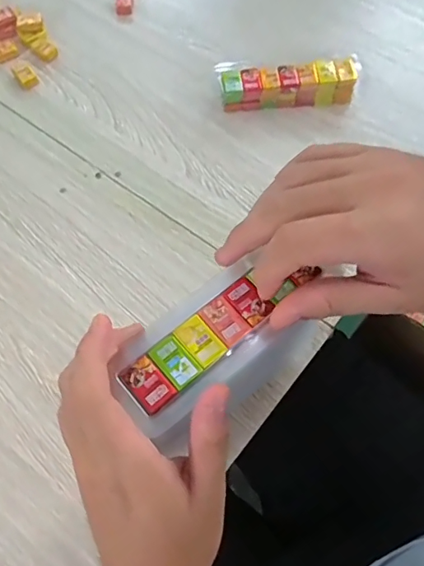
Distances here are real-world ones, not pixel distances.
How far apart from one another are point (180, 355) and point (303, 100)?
0.341 meters

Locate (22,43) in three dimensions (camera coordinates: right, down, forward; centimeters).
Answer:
(-20.3, -25.4, 53.3)

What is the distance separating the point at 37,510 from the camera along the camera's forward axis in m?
0.329

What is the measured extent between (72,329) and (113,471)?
0.184 metres

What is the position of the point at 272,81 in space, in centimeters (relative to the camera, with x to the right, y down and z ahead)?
(5.5, -18.6, 48.2)

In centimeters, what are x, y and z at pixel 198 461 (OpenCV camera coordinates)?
(-0.7, 8.7, 23.6)

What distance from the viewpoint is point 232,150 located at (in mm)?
477

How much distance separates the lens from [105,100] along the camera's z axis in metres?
0.504

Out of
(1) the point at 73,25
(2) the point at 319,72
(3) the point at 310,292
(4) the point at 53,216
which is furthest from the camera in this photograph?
(1) the point at 73,25

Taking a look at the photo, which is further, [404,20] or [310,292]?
[404,20]

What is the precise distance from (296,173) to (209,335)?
0.091m

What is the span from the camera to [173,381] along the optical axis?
0.807 ft

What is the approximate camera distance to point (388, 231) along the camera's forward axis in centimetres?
21.3

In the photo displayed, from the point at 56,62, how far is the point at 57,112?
7.3 cm

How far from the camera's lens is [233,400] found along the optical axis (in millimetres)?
365

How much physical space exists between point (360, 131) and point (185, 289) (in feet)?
0.757

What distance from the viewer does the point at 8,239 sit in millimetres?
430

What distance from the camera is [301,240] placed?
0.223 meters

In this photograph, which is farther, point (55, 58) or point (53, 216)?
point (55, 58)

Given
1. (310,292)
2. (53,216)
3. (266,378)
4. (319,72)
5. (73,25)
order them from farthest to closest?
(73,25) → (319,72) → (53,216) → (266,378) → (310,292)

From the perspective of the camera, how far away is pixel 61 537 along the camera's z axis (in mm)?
322

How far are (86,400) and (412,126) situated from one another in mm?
411

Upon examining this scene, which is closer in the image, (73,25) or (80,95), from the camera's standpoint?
(80,95)
